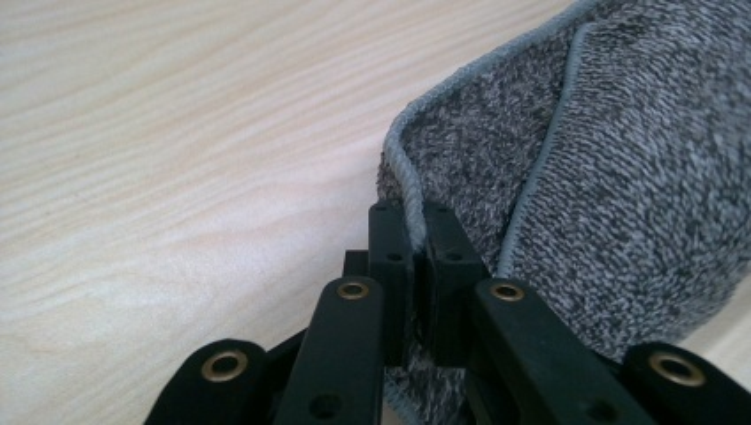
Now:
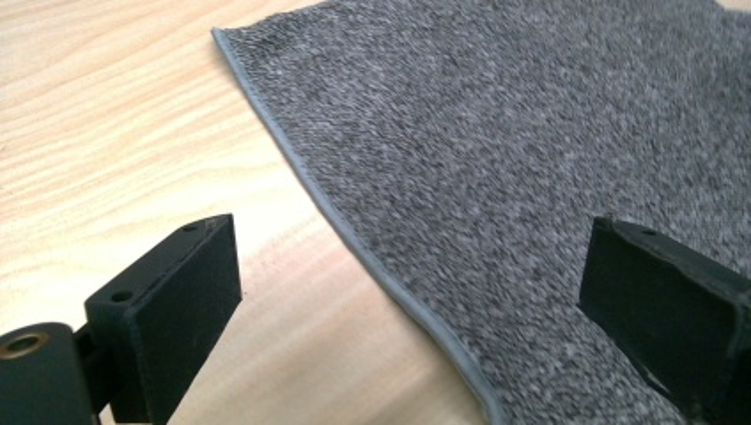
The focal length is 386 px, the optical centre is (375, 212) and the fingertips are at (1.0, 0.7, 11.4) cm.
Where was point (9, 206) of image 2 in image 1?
[84, 213]
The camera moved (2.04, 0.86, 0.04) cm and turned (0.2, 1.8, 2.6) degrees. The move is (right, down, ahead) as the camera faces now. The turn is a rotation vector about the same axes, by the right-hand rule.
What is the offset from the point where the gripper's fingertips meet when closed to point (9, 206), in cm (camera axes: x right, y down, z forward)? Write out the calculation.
Match in image 1: (84, 213)
Lens distortion: small
With the camera's turn undone = (84, 213) rotated by (-0.2, -1.8, -2.6) degrees = (65, 228)
Parallax in x = 65 - 9 = 56 px
Pixels from centre = 65 - 375 = -310 px
Depth = (focal length × move right - pixels from centre × move ahead) / parallax = (386 × 2.04 - (-310) × 0.04) / 56 = (787.44 - (-12.4)) / 56 = 799.84 / 56 = 14.3 cm
Right of the camera = (x - centre x) × depth / focal length = (9 - 375) × 14.3 / 386 = -13.6 cm
Down from the camera = (y - centre y) × depth / focal length = (206 - 212) × 14.3 / 386 = -0.2 cm
Offset = (right, down, depth) - fingertips = (-13.6, -0.2, 14.3) - (1.0, 0.7, 11.4) = (-14.6, -0.9, 2.9) cm
Between the fingers? no
